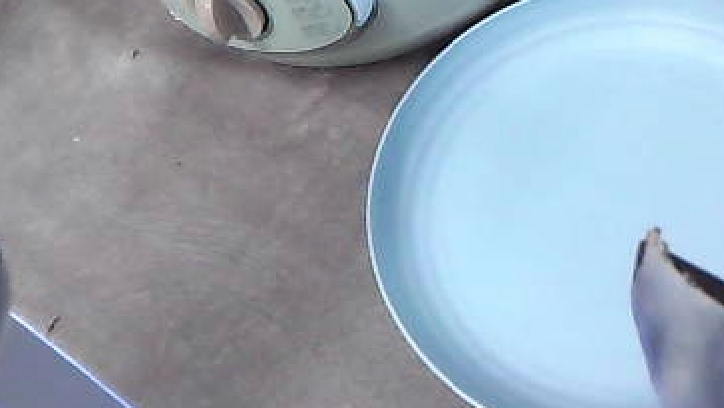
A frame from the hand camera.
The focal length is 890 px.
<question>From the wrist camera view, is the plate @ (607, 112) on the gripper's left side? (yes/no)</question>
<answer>No</answer>
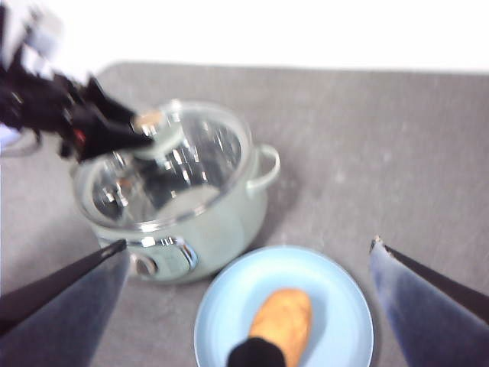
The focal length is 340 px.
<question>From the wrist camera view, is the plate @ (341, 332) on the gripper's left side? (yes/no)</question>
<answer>No</answer>
